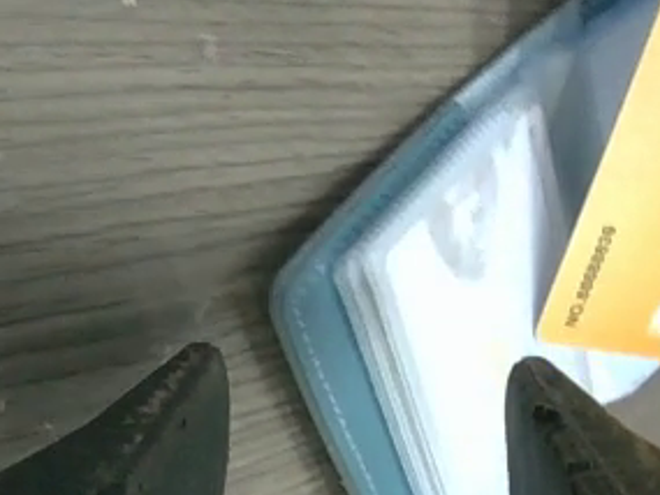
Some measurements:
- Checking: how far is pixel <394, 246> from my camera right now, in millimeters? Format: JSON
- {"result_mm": 170}
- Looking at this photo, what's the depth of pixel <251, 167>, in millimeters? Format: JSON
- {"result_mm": 158}
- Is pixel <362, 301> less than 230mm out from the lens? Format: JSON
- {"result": true}
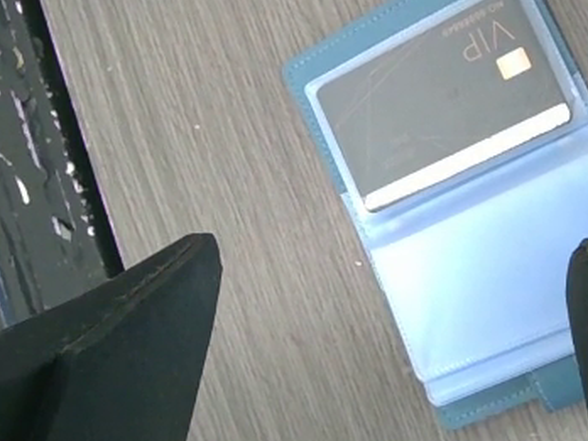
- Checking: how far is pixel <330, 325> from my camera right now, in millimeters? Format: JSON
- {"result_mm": 303}
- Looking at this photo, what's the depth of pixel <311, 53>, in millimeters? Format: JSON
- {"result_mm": 289}
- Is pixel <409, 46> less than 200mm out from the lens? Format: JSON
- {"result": false}
